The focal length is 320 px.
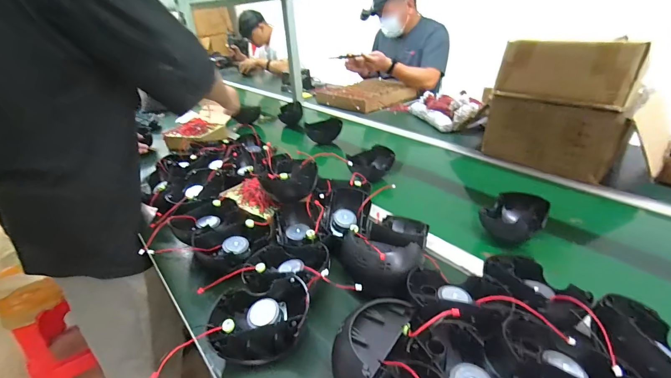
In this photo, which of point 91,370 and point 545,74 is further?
point 91,370

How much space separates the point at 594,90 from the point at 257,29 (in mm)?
2139

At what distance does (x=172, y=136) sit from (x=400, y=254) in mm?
875

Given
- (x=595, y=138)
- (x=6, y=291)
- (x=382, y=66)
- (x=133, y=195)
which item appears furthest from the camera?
(x=382, y=66)

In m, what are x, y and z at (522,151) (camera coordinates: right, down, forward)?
(0.509, -0.100, 0.876)

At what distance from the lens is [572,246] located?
2.535 feet

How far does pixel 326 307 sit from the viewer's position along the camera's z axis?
490mm

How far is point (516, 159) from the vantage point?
89.4 centimetres

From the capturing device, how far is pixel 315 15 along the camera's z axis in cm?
175.3

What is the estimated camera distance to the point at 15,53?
1.842 feet

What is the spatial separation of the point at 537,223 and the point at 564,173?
0.327 meters

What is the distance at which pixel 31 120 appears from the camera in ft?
1.967

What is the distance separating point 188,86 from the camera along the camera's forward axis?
620mm

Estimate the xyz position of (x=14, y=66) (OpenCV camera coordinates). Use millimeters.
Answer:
(-569, -218, 572)

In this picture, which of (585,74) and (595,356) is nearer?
(595,356)

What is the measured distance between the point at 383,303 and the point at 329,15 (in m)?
1.719

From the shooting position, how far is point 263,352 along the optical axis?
16.32 inches

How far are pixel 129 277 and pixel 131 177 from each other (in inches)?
8.27

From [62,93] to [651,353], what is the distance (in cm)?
96.5

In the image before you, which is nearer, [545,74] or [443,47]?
[545,74]

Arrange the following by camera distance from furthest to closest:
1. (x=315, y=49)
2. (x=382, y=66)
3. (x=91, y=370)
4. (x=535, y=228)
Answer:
(x=315, y=49) > (x=382, y=66) > (x=91, y=370) > (x=535, y=228)

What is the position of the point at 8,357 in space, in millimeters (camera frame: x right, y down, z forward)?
(-1261, 650, 1246)

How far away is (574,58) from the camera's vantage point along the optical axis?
2.384ft
